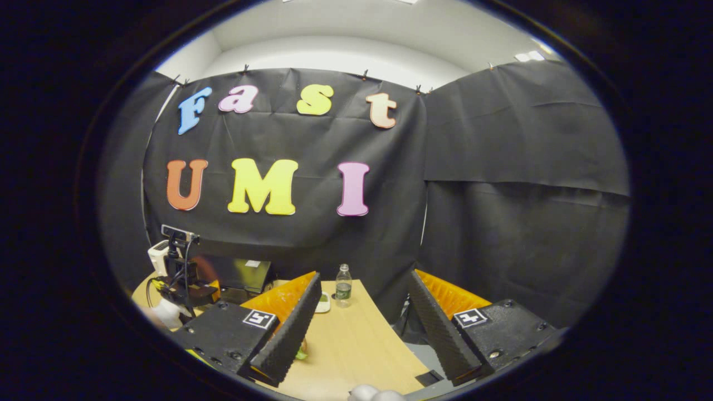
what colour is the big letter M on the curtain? The letter M is yellow.
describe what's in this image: A fisheye view over a wooden table with a bottle and some equipment on it, a two-fingered gripper in front, and colourful letters on a dark curtain behind.
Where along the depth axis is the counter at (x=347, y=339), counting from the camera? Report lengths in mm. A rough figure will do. 418
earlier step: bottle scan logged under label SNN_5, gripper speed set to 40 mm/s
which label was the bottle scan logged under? SNN_5
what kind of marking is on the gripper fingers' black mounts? black and white square tags
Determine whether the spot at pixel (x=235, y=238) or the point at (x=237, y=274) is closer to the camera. point at (x=237, y=274)
